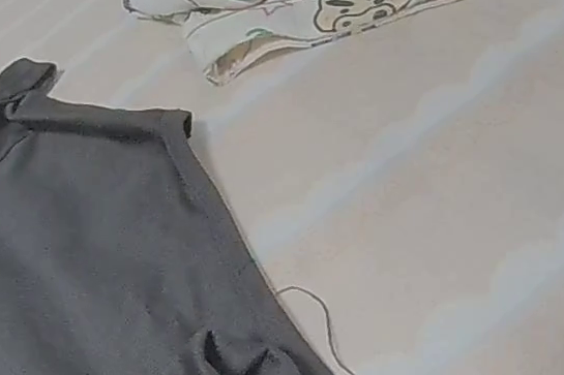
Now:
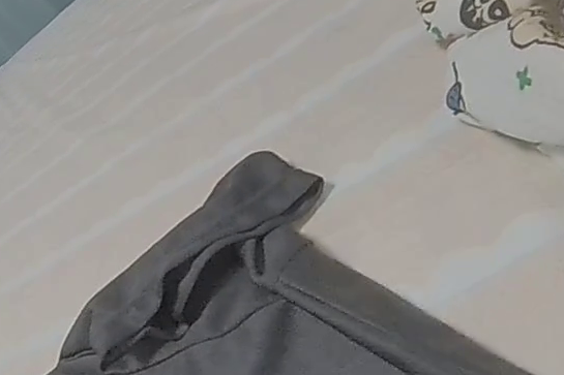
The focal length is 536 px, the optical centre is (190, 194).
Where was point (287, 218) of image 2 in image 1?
[34, 89]
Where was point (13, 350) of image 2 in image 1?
out of view
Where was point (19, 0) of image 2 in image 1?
out of view
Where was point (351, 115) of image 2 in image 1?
[78, 30]
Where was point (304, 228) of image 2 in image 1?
[46, 96]
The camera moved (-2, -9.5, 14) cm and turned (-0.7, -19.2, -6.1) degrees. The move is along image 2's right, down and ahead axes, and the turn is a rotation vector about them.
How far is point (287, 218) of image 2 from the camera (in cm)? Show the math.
Same point in image 1: (34, 89)
Lens distortion: too large to triangulate
Estimated depth: about 24.5 cm
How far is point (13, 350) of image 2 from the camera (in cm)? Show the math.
Same point in image 1: out of view, so can't triangulate
Estimated depth: about 35.1 cm
